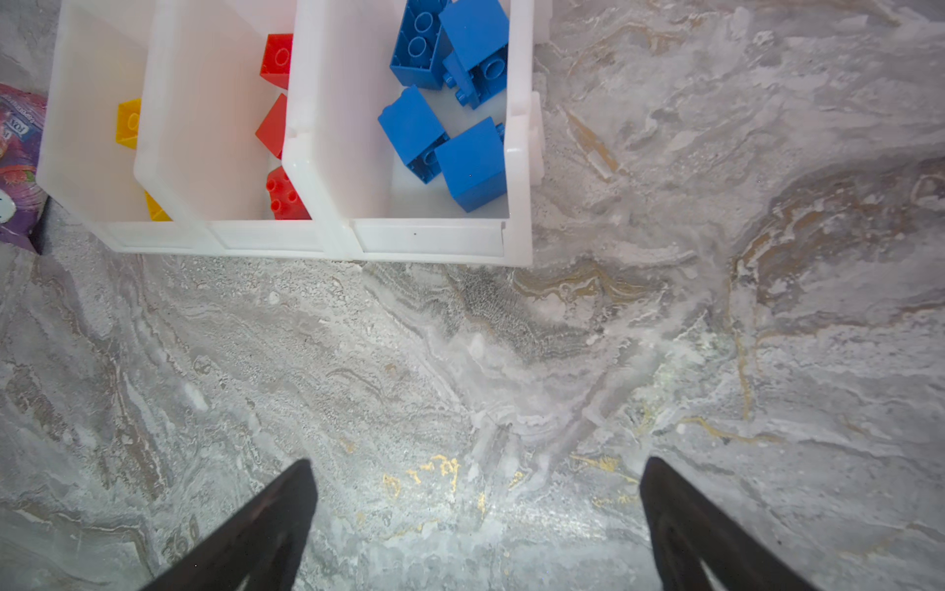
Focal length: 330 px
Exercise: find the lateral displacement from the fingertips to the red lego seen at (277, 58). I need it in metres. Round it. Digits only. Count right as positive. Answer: -0.15
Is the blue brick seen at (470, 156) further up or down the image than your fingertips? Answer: up
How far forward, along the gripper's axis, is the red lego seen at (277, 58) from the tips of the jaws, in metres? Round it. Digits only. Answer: 0.24
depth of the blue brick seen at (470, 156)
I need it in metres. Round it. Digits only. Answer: 0.19
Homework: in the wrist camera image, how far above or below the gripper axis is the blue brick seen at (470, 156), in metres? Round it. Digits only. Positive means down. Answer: -0.06
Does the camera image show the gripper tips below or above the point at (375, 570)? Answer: above
